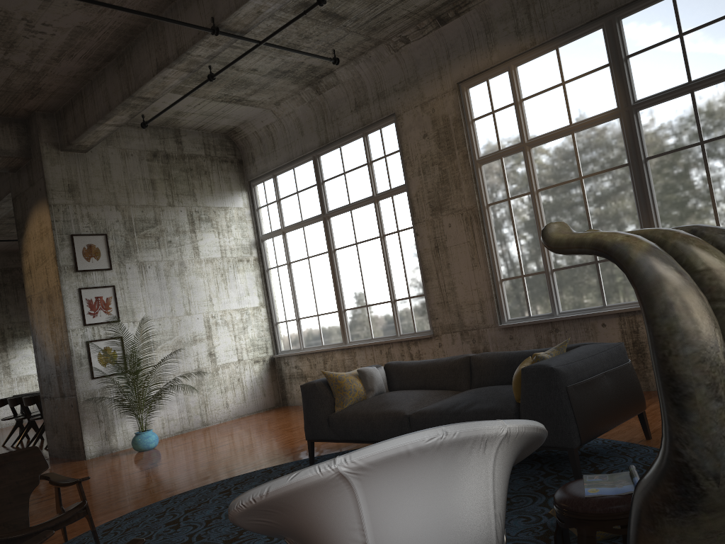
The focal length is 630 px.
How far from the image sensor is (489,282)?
28.0 feet

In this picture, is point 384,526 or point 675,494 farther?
point 384,526

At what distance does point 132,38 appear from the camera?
25.6 feet

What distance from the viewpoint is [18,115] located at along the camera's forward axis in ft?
31.3

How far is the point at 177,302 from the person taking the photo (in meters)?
10.7

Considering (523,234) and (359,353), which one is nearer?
(523,234)

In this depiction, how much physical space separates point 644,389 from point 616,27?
13.7 feet

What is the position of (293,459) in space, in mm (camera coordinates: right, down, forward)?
(-742, 1795, 6746)

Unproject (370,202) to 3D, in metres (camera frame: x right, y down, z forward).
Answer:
(0.13, -1.42, 10.01)

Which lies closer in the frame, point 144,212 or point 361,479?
point 361,479

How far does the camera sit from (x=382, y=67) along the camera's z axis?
9.45m

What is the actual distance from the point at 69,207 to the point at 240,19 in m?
4.69

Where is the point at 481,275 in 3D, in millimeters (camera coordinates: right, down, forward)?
(1632, -225, 8633)

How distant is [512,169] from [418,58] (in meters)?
2.25

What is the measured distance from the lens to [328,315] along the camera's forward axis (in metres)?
10.9

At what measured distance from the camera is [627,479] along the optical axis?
2.69 metres

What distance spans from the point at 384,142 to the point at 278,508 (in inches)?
334

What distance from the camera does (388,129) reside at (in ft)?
31.6

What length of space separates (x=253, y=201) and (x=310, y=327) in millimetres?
2749

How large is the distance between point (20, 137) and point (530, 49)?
24.8 feet

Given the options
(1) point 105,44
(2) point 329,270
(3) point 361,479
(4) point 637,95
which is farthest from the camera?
(2) point 329,270

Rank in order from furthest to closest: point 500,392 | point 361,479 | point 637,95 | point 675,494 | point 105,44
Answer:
1. point 105,44
2. point 637,95
3. point 500,392
4. point 361,479
5. point 675,494

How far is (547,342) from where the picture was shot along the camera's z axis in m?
8.02
